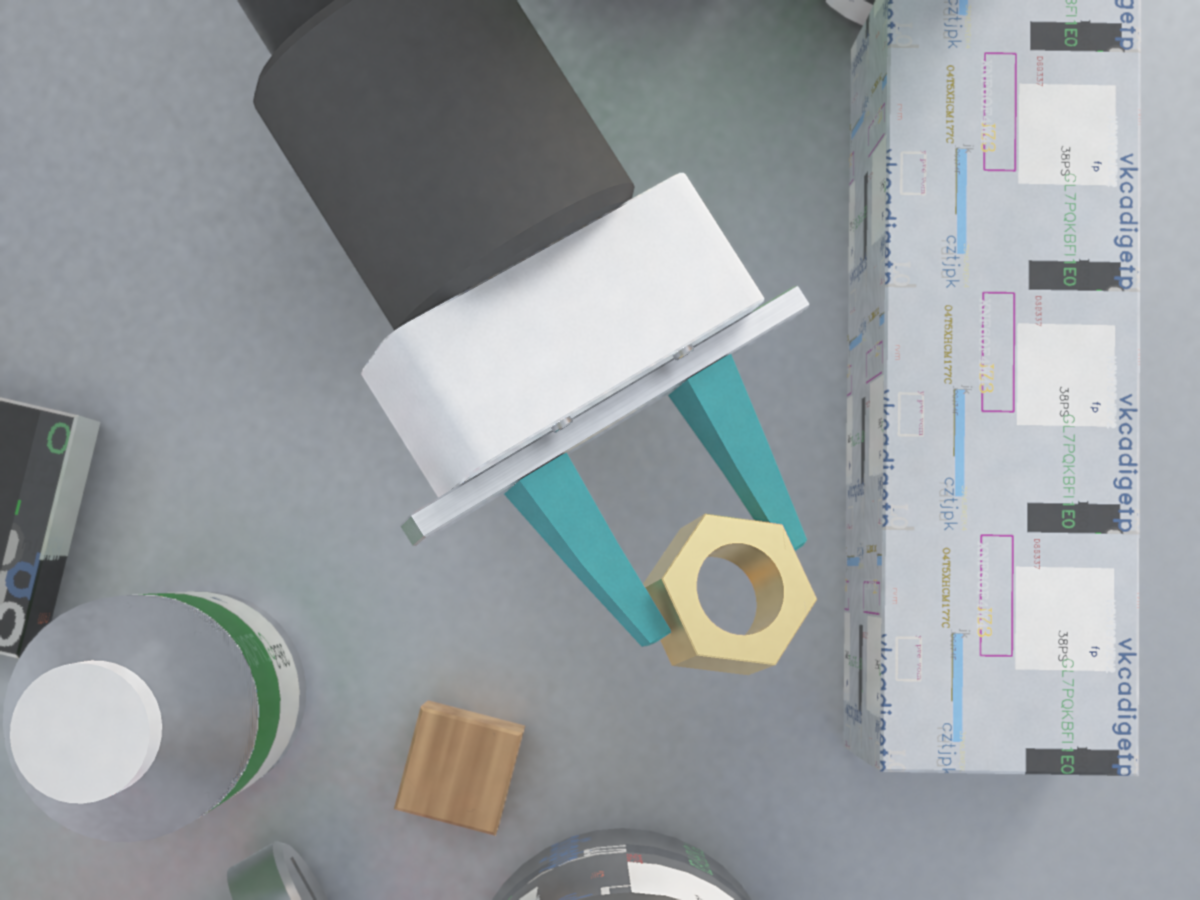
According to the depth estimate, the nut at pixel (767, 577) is 470mm from the camera.
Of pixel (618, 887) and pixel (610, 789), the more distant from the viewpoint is pixel (610, 789).
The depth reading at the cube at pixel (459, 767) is 562mm.
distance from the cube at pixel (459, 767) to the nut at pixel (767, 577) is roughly 132mm
